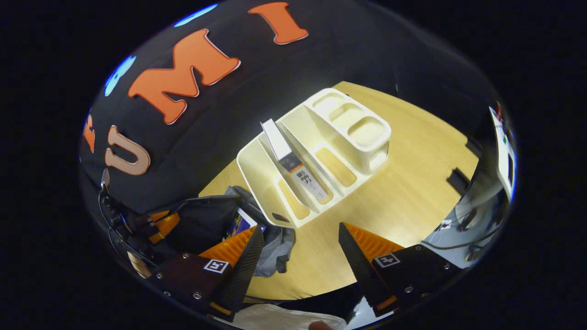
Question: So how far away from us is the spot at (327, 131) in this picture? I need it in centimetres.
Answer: It's about 39.4 centimetres away.

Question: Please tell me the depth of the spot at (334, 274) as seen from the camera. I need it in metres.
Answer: The depth is 0.292 metres.

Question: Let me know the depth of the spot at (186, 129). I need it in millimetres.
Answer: Estimated at 466 millimetres.

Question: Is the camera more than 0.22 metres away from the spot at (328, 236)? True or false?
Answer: true

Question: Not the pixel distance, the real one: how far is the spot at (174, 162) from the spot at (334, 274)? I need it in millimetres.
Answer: Somewhere around 826 millimetres.

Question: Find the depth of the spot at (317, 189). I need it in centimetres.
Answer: Estimated at 36.8 centimetres.

